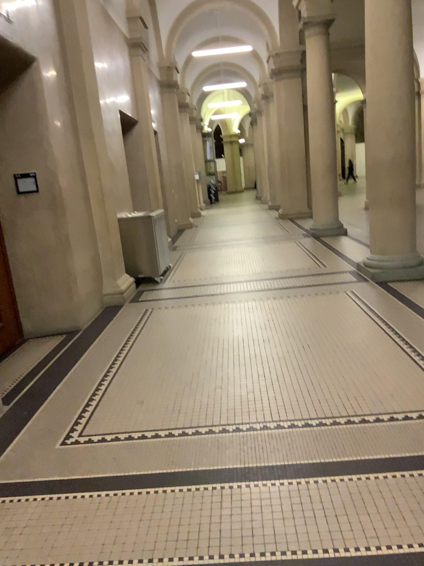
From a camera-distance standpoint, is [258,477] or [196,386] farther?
[196,386]

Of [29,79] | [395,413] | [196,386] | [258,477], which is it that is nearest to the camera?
[258,477]

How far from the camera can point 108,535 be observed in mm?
1973

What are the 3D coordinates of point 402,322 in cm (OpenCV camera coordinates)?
(162, 39, 397)

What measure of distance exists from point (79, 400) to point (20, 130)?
2810 mm

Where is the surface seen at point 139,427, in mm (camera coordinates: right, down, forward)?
(-427, 888, 2777)

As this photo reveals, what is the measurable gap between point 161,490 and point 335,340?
2054 millimetres

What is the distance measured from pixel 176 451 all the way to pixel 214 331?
1828 mm

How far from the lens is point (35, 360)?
161 inches

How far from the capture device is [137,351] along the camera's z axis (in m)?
4.00

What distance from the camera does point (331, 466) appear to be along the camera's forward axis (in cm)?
224

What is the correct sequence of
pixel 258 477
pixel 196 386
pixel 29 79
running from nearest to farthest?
1. pixel 258 477
2. pixel 196 386
3. pixel 29 79

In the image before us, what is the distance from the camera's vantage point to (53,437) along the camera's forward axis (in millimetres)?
2754

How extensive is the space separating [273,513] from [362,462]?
0.54m

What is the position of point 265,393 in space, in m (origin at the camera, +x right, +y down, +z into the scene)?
(0.35, 0.75, 3.01)

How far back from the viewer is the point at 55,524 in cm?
206

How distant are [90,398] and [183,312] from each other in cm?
188

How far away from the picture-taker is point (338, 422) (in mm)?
2594

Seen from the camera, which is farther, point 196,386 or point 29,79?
point 29,79

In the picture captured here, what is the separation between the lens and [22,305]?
4.86 m

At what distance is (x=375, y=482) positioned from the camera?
2098 millimetres

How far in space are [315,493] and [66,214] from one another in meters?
3.84
